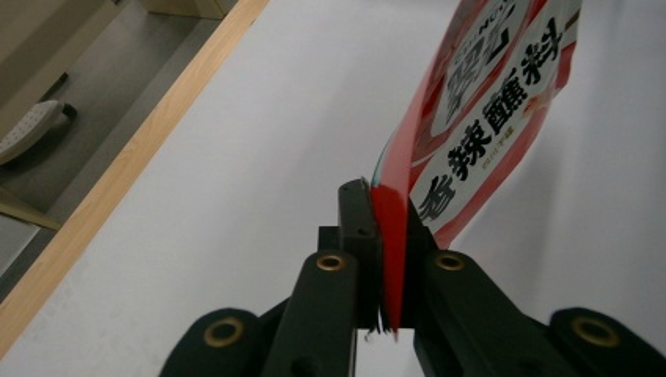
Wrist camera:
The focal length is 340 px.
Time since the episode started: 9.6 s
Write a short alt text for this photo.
A black gripper holds a red and white packet with Chinese writing above a white table with a wooden edge.

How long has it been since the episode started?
9.6 seconds

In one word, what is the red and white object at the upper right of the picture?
Packet

Please identify which of pixel column 456, row 117 and pixel column 68, row 225 is nearest the camera. Answer in JSON.
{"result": "pixel column 456, row 117"}

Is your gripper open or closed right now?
Closed on a packet

